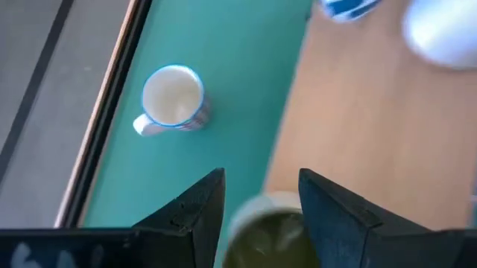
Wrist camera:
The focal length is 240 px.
Query: where's the striped white mug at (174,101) relative to the fingertips? xyz in centimeters, axes x right, y down, z forward
Result: (-10.1, -6.7, 22.4)
Query: how far is the handle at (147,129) from the camera along each axis (x right, y down, z forward)? give three numbers in centimeters.
Result: (-12.3, -0.9, 32.1)
